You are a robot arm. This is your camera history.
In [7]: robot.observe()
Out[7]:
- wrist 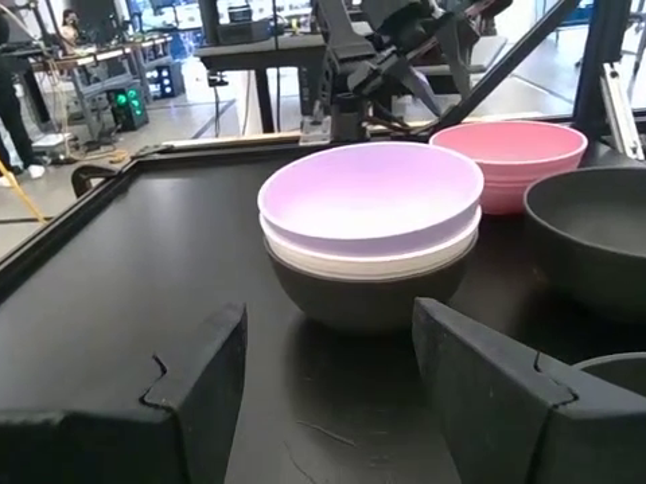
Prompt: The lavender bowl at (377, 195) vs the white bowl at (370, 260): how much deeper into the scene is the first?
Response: 0.123 m

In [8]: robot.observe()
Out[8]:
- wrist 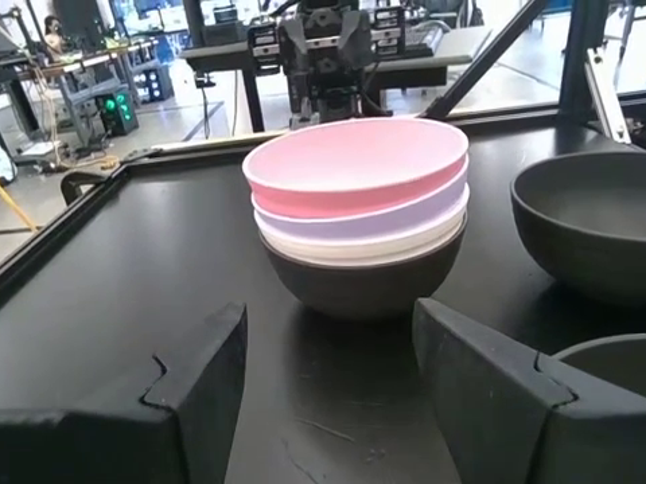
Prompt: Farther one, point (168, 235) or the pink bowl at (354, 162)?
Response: point (168, 235)

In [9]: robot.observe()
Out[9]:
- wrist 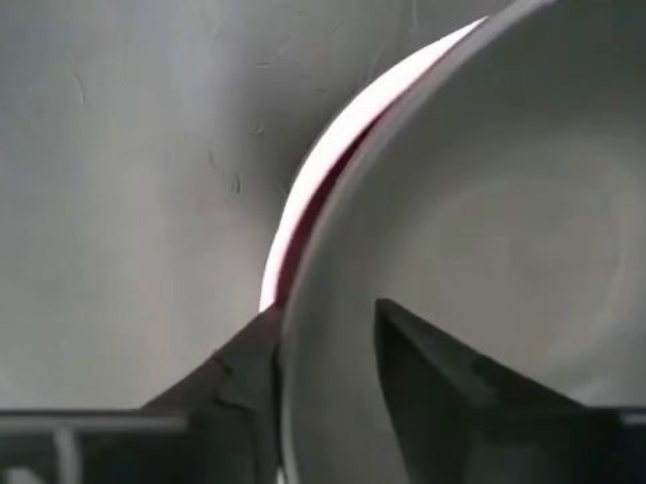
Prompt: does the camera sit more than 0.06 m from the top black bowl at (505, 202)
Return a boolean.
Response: true

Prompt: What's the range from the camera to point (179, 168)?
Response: 0.200 m

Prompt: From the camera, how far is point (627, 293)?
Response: 0.156 m

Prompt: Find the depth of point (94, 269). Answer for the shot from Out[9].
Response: 0.210 m

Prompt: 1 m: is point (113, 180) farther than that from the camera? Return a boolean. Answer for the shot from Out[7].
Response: false

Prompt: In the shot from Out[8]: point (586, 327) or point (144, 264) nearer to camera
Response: point (586, 327)

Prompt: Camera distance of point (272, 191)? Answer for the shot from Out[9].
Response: 0.207 m

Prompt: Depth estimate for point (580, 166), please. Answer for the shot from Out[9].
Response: 0.141 m

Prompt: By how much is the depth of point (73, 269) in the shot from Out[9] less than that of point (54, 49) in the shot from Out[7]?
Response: 3.410 m

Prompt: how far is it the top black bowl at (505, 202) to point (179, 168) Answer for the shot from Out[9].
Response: 0.139 m

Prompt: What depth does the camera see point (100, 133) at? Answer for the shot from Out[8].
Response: 4.265 m

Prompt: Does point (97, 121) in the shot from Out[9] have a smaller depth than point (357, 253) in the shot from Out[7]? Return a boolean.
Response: true

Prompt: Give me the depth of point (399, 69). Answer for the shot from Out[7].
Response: 0.482 m

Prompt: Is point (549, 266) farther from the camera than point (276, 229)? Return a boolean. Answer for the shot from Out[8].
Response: true

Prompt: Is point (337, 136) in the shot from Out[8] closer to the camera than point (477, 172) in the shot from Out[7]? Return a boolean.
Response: false

